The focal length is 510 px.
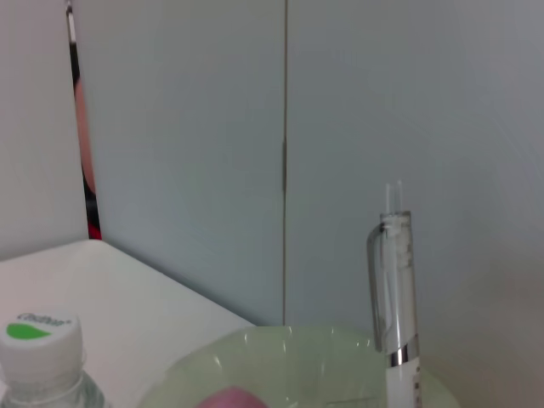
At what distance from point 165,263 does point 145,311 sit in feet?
0.353

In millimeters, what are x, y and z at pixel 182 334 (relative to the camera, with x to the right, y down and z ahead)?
(-98, 133, 531)

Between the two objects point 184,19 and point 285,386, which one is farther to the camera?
point 184,19

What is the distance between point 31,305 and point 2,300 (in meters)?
0.039

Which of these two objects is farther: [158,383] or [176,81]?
[176,81]

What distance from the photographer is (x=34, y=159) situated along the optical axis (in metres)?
0.707

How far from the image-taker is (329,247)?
0.457 metres

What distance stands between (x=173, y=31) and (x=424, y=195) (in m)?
0.329

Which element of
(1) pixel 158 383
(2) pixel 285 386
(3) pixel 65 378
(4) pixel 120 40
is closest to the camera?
(3) pixel 65 378

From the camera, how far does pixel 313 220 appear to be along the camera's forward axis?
46.3 cm

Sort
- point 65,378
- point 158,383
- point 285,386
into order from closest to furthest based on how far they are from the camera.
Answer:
point 65,378, point 158,383, point 285,386

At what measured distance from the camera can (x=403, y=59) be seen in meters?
0.364

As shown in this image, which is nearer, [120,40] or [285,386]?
[285,386]

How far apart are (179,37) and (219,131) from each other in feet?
0.358

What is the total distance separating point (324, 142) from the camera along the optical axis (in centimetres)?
43.3

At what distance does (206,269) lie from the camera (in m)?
0.608

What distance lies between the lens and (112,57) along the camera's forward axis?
2.136 feet

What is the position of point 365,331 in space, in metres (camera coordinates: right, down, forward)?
(0.076, 0.109, 0.447)

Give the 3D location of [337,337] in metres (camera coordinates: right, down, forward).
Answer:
(0.050, 0.110, 0.430)

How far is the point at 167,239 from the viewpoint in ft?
2.153

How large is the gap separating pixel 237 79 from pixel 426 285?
256mm

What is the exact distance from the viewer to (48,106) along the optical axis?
2.306ft

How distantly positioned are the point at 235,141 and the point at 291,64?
0.109 meters
